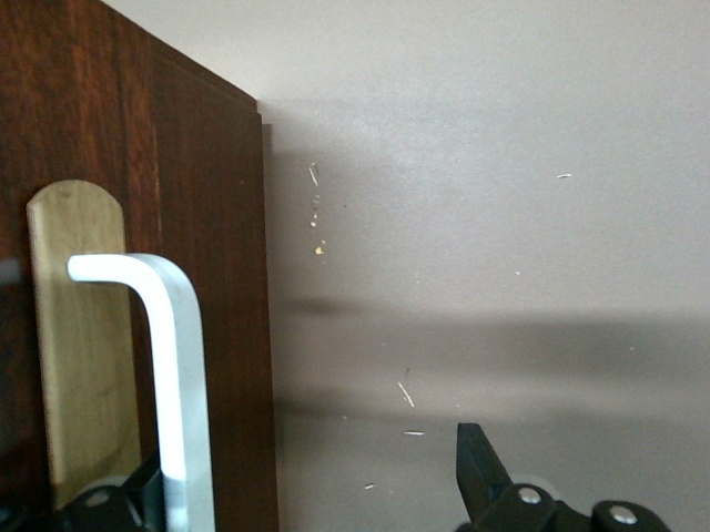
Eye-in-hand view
Right now, the white bar handle at column 183, row 378 is 71mm from the gripper tips.
